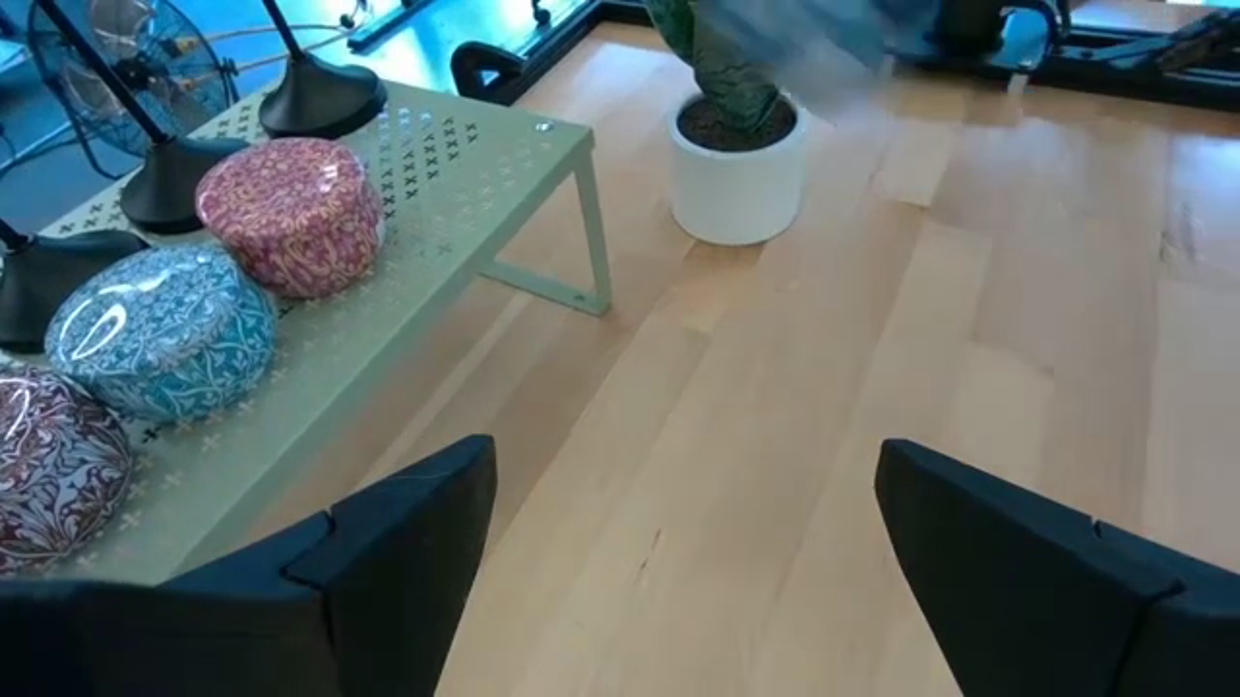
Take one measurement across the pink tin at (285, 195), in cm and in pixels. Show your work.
True size ≈ 6.7 cm
Endpoints: (247, 151), (356, 277)
Apparent size = √((356 - 247)² + (277 - 151)²) = 167 px
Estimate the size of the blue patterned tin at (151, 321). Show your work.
True size ≈ 6.1 cm
Endpoints: (105, 272), (230, 404)
Apparent size = √((230 - 105)² + (404 - 272)²) = 182 px
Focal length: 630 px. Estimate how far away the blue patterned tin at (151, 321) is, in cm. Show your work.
Depth = focal length · true size / apparent size = 630 · 6.1 / 182 = 21.1 cm
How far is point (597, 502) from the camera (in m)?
0.339
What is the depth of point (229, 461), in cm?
21.1
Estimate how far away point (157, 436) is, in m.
0.219
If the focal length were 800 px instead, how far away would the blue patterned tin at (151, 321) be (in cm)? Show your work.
Depth = focal length · true size / apparent size = 800 · 6.1 / 182 = 26.8 cm
